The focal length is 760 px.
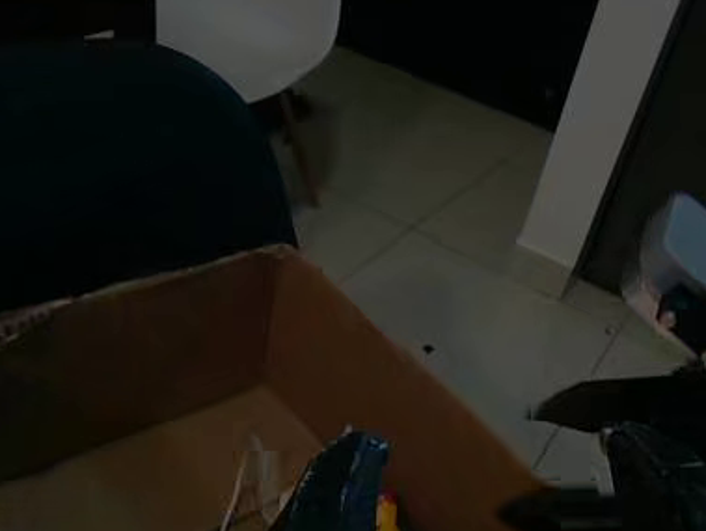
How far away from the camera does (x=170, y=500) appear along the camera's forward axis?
2.149 ft

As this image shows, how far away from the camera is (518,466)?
532mm

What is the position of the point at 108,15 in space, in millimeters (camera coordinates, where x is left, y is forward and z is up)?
(280, 930, 286)

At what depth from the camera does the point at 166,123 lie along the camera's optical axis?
65.6 cm

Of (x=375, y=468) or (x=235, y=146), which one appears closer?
(x=375, y=468)

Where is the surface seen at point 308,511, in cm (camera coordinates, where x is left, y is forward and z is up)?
(0.5, 8.7, -2.9)

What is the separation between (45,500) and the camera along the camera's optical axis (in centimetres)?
64.0

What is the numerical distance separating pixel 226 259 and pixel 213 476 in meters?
0.20

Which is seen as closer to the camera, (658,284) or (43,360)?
(658,284)

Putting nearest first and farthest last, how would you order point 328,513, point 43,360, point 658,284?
point 328,513 < point 658,284 < point 43,360

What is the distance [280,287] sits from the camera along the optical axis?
0.72 metres

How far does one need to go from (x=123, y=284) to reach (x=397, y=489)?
0.29 metres

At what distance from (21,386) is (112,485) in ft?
0.40

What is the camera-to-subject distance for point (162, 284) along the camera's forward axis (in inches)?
25.33

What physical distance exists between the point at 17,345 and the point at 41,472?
0.14 meters

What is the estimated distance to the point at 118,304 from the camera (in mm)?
625

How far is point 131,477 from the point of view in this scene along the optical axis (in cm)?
66.7

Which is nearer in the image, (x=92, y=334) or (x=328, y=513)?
(x=328, y=513)

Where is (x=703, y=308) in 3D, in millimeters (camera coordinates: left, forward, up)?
(-118, 245, -14)

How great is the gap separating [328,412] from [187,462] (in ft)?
0.44

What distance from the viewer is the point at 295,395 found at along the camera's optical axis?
2.465 ft

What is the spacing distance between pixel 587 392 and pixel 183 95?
45.8 centimetres

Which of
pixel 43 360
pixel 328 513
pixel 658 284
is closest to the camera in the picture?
pixel 328 513
